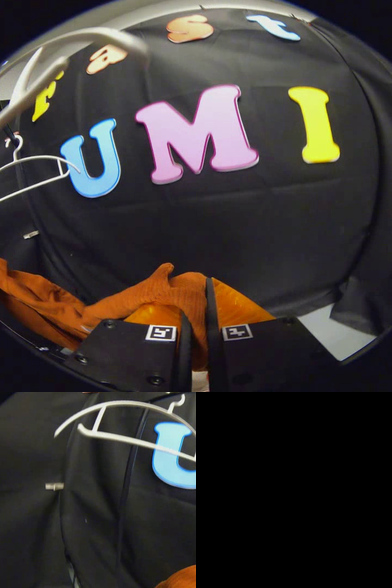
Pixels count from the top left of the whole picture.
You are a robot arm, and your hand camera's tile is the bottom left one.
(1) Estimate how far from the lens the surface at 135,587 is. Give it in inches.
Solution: 35.3 inches
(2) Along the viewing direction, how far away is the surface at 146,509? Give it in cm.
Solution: 66.9 centimeters
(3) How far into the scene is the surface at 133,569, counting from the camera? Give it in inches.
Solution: 32.9 inches
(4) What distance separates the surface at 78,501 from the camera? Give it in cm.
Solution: 92.9 centimeters
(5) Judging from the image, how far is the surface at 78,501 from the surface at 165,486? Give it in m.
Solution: 0.539 meters
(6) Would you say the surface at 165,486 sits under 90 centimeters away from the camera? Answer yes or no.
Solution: yes
